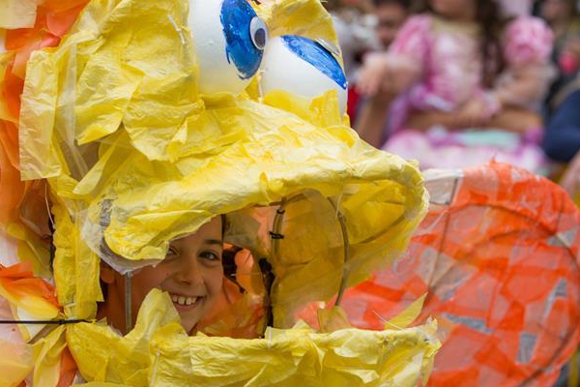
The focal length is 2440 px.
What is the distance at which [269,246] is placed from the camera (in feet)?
14.3

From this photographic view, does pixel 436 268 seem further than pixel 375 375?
Yes

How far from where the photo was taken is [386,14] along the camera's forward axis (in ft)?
33.4

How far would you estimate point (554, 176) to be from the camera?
308 inches

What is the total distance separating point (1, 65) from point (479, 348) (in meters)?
1.49

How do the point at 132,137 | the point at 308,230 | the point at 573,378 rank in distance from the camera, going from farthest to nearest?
the point at 573,378 → the point at 308,230 → the point at 132,137

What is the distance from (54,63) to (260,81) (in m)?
0.46

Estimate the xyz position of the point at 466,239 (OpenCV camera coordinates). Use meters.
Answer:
(0.34, 0.09, 4.68)

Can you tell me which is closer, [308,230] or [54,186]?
[54,186]

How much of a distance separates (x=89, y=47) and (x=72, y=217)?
25 centimetres

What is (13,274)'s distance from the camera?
3.71 m

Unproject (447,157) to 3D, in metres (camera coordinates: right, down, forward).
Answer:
(0.55, -0.13, 8.51)

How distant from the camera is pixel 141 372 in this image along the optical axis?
11.5ft

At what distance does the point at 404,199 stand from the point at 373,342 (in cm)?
41

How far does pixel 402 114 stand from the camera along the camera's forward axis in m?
8.93

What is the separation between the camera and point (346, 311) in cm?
454

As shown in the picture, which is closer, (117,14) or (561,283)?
(117,14)

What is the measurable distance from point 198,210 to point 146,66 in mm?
268

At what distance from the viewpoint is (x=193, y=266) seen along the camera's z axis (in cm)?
386

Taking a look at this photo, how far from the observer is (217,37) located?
3.56m

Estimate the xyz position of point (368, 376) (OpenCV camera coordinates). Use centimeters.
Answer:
(11, 26, 348)

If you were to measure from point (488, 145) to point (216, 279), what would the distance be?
15.6ft

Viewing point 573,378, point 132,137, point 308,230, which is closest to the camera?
point 132,137
